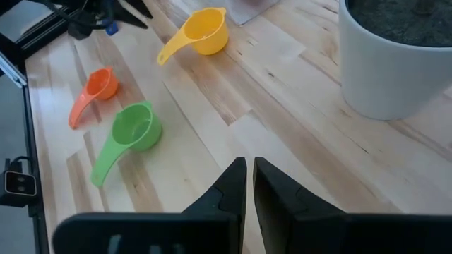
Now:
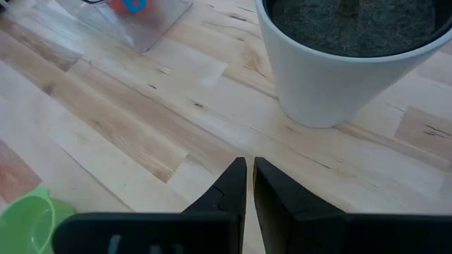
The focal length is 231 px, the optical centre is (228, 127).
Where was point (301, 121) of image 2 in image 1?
[355, 107]
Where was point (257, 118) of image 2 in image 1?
[317, 96]
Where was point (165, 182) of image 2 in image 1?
[228, 125]
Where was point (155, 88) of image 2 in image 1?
[240, 54]
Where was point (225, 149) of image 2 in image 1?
[282, 113]
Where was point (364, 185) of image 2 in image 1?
[395, 175]
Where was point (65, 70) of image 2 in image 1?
[179, 27]
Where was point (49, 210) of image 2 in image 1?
[148, 120]
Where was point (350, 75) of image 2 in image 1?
[398, 60]
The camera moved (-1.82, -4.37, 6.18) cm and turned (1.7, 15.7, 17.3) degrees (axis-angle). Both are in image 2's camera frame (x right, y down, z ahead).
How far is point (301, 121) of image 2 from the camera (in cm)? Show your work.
Match in image 1: (355, 107)
Lens distortion: small
Without the rotation = (355, 107) rotated by (-1.7, -15.7, -17.3) degrees = (273, 91)
Shift in y = 91 - 121 = -30 px
Pixels from centre = 91 - 127 = -36 px
Depth = (focal length × move down - pixels from centre × move ahead) / shift = (231 × (-4.37) - (-36) × 6.18) / (-30) = (-1009.47 - (-222.48)) / (-30) = -786.99 / (-30) = 26.2 cm
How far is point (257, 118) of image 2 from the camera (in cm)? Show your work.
Match in image 1: (317, 96)
Lens distortion: small
Without the rotation = (317, 96) rotated by (-1.7, -15.7, -17.3) degrees = (239, 90)
Shift in y = 90 - 118 = -28 px
Pixels from centre = 90 - 127 = -37 px
Depth = (focal length × move down - pixels from centre × move ahead) / shift = (231 × (-4.37) - (-37) × 6.18) / (-28) = (-1009.47 - (-228.66)) / (-28) = -780.81 / (-28) = 27.9 cm
